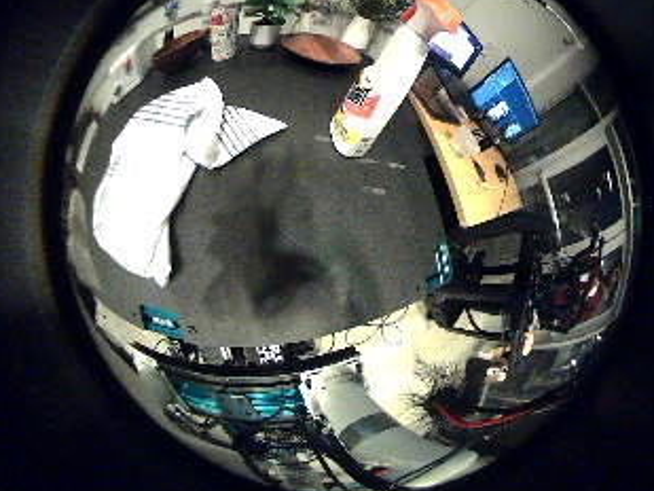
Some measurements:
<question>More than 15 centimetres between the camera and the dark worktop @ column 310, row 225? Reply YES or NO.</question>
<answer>YES</answer>
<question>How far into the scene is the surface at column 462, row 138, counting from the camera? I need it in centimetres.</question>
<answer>It's roughly 32.3 centimetres from the lens.</answer>
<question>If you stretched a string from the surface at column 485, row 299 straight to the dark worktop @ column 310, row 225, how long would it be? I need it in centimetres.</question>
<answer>Close to 94.5 centimetres.</answer>
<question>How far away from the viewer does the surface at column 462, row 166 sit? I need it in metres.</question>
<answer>Close to 0.385 metres.</answer>
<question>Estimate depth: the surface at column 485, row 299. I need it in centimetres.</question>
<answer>It's 56.5 centimetres away.</answer>
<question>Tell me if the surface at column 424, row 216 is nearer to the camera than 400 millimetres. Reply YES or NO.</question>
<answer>YES</answer>
